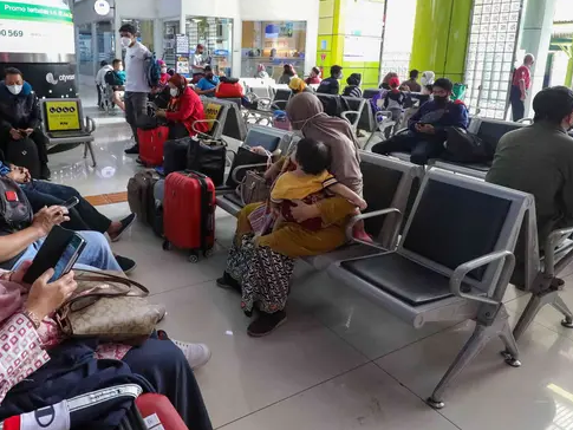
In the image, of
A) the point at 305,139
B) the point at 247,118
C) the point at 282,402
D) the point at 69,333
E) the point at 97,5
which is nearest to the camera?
the point at 69,333

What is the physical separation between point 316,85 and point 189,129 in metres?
5.52

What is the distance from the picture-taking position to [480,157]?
4886 millimetres

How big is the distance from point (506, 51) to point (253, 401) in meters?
9.12

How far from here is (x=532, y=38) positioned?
1169 centimetres

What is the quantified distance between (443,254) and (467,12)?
27.8ft

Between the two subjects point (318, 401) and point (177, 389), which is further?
point (318, 401)

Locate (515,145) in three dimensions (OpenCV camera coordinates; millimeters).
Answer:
(1262, -385, 2928)

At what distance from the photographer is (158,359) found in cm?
161

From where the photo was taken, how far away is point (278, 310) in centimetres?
282

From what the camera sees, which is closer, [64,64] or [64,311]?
[64,311]

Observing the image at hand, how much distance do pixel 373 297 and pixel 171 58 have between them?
602 inches

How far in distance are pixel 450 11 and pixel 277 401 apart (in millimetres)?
9378

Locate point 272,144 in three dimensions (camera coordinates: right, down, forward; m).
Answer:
(-0.12, -0.56, 4.04)

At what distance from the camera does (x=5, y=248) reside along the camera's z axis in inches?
78.8

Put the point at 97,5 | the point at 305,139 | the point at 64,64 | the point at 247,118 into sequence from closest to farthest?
the point at 305,139
the point at 64,64
the point at 247,118
the point at 97,5

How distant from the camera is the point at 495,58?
9686 mm

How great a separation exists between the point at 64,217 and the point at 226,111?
365 cm

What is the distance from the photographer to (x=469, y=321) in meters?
3.12

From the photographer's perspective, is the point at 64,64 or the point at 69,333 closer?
the point at 69,333

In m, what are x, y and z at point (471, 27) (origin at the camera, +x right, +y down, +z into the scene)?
(3.45, -3.52, 9.80)

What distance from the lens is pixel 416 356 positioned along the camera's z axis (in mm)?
2721

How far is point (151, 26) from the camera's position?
17.0m
